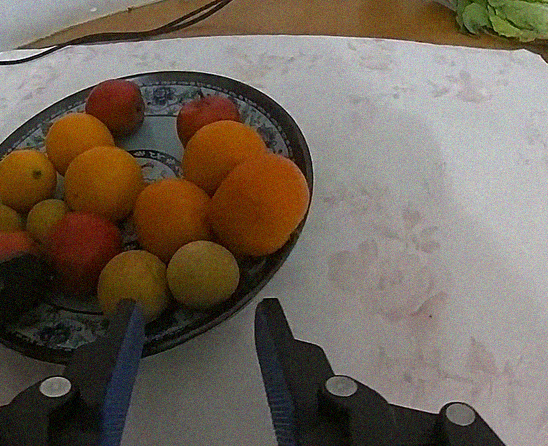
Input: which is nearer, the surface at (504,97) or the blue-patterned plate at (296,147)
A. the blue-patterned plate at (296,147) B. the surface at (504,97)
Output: A
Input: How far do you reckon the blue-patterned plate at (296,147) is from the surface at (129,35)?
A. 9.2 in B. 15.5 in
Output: A
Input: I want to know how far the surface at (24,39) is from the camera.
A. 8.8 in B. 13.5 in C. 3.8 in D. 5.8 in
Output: B
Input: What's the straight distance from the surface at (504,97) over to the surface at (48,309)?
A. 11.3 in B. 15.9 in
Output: A
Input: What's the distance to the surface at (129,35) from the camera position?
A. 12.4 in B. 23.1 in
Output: A
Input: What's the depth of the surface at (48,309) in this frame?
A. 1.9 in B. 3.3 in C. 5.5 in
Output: C
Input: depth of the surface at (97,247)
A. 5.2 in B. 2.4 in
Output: A
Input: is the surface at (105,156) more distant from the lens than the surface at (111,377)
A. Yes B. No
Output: A
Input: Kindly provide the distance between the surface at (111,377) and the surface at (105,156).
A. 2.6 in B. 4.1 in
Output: B
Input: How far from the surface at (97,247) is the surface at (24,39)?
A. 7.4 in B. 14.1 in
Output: B
